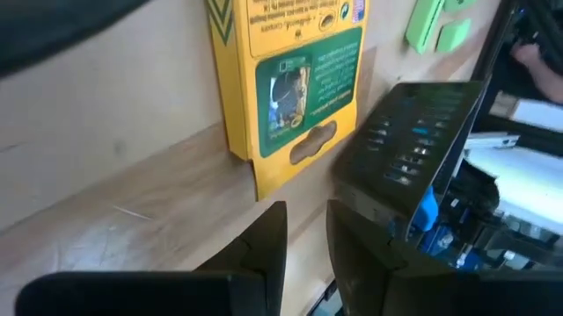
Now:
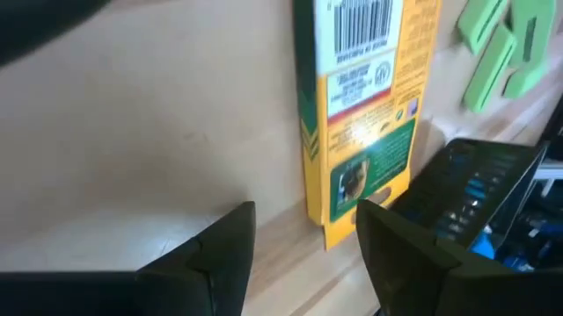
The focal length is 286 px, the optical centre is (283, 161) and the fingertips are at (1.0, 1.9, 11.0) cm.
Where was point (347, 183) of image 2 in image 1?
[282, 97]
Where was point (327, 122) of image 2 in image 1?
out of view
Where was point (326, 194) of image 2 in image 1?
[252, 104]
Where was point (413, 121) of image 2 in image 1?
[360, 32]
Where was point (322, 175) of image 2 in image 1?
[243, 68]
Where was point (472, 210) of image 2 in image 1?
[421, 159]
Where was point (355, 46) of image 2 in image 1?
out of view
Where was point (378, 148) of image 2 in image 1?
[320, 54]
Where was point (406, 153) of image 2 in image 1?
[353, 78]
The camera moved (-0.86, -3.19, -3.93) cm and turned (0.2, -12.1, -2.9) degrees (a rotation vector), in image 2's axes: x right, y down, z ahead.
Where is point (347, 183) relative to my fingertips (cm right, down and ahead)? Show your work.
In image 1: (282, 97)
Lens distortion: small
With the camera's turn undone = (282, 97) rotated by (-0.2, 12.1, 2.9) degrees = (347, 98)
Shift in y = 98 - 183 = -85 px
Pixels from centre = 98 - 161 = -63 px
Depth = (focal length * move down - pixels from centre * move ahead) / shift = (286 * (-3.19) - (-63) * (-3.93)) / (-85) = (-912.34 - 247.59) / (-85) = -1159.93 / (-85) = 13.6 cm
Right of the camera = (x - centre x) * depth / focal length = (347 - 283) * 13.6 / 286 = 3.0 cm
Down from the camera = (y - centre y) * depth / focal length = (183 - 161) * 13.6 / 286 = 1.0 cm
Offset = (right, down, depth) - fingertips = (3.0, 1.0, 13.6) - (1.0, 1.9, 11.0) = (2.0, -0.9, 2.6) cm
Between the fingers? no
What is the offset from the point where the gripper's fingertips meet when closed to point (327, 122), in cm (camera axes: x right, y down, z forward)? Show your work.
In image 1: out of view, so can't triangulate
Estimated depth: about 10.7 cm
Right of the camera = (x - centre x) * depth / focal length = (327 - 283) * 10.7 / 286 = 1.6 cm
Down from the camera = (y - centre y) * depth / focal length = (122 - 161) * 10.7 / 286 = -1.5 cm
Offset = (right, down, depth) - fingertips = (1.6, -1.5, 10.7) - (1.0, 1.9, 11.0) = (0.6, -3.4, -0.3) cm
Between the fingers? no
